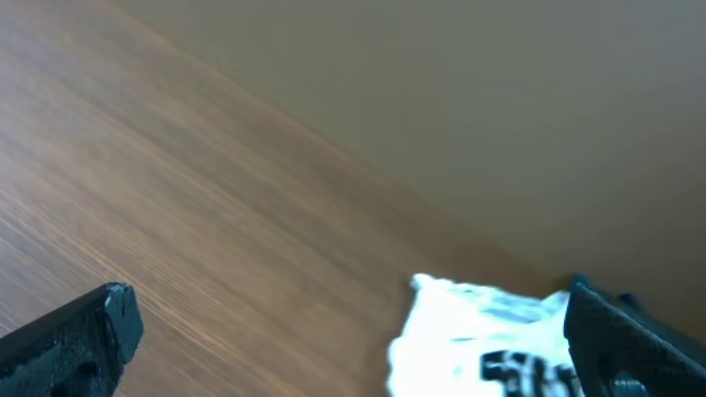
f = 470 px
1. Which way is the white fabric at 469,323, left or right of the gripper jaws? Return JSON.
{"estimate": "right"}
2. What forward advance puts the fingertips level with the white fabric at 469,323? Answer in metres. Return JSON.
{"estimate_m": 0.254}
